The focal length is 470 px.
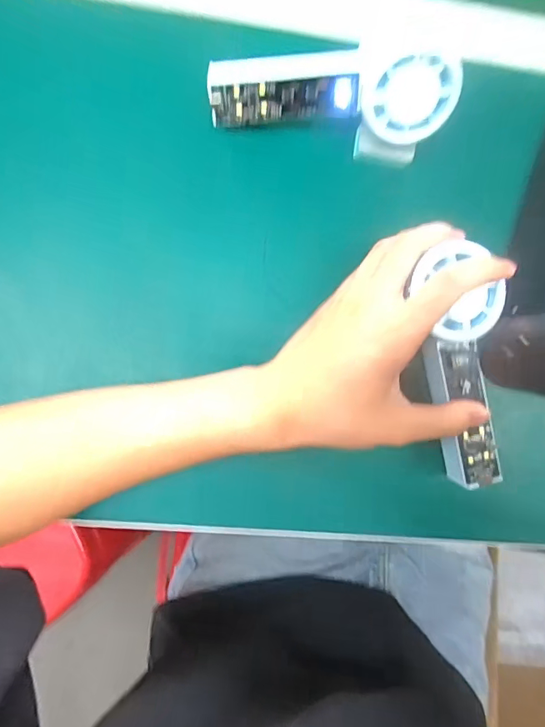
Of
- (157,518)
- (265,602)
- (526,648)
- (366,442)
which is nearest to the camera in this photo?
(366,442)

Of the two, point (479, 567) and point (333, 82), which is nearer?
point (333, 82)

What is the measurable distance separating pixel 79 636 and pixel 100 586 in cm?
10.5

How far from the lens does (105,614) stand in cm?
107.9

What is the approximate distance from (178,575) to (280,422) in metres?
0.35

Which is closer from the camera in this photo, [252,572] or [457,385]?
[457,385]

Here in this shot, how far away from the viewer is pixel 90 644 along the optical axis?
1.04m

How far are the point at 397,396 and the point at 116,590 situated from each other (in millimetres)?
1064

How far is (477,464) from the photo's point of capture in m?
0.30

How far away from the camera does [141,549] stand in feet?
3.72

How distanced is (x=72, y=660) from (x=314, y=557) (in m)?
0.84

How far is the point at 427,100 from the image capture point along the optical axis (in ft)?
0.94

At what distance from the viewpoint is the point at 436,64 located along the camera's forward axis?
0.897ft

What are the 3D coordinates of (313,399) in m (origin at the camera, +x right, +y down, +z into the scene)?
(0.023, 0.020, 0.267)

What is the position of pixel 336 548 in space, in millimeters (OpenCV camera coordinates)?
(67, 193, 496)

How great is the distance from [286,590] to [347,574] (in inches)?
2.59

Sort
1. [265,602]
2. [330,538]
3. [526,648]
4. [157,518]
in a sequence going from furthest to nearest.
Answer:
[526,648] → [330,538] → [265,602] → [157,518]

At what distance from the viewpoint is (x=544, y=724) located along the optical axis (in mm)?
891

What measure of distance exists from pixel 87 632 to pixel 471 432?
3.542ft

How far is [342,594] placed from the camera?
45.3cm

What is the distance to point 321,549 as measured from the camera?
492mm

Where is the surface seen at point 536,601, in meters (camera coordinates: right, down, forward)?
(0.544, 0.491, 0.977)

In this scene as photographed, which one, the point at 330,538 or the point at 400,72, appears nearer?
the point at 400,72
